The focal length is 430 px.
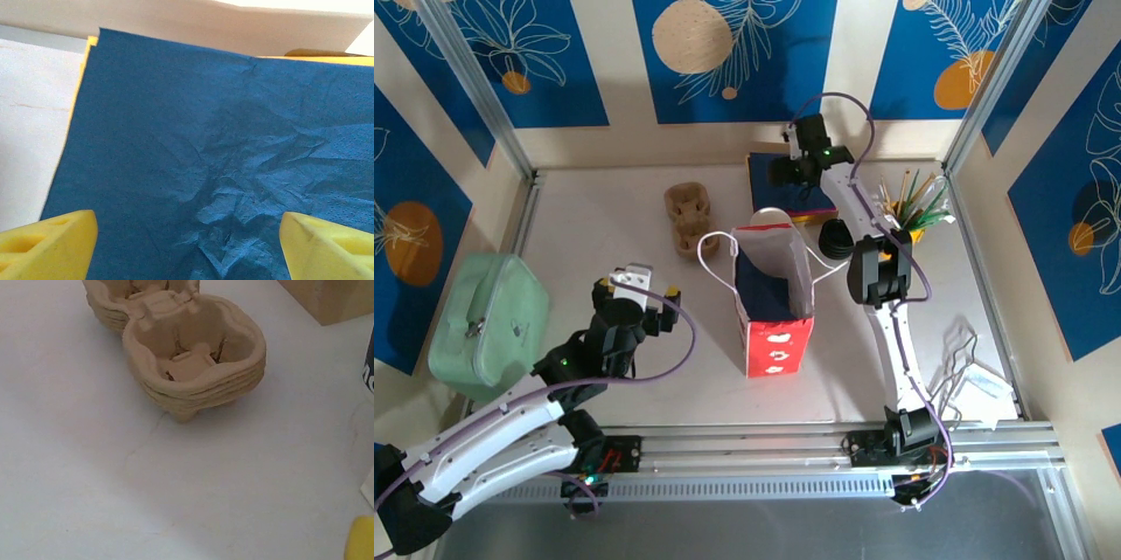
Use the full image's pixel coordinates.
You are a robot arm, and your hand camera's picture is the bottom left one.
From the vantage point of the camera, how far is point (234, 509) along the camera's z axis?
32.8 centimetres

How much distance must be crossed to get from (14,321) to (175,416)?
0.245 m

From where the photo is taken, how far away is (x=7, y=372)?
420 millimetres

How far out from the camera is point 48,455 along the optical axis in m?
0.358

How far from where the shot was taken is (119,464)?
35.2 centimetres

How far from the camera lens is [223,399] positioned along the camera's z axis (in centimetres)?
33.6

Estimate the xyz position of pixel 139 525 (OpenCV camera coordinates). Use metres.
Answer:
(-0.036, 0.078, 0.319)

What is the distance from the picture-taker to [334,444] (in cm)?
36.3

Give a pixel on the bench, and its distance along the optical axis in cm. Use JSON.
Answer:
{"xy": [17, 480], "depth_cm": 34.2}

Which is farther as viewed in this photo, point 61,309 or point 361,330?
point 61,309

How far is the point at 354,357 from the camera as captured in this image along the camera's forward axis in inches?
16.67

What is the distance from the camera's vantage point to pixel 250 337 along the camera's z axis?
1.132ft

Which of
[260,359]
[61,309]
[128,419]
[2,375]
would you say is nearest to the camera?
[260,359]

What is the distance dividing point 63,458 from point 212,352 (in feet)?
0.529

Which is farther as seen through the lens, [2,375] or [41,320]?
[41,320]

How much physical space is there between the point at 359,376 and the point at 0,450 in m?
0.331

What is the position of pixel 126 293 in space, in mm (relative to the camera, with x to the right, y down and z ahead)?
(-65, -136, 442)

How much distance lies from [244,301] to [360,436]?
0.657ft
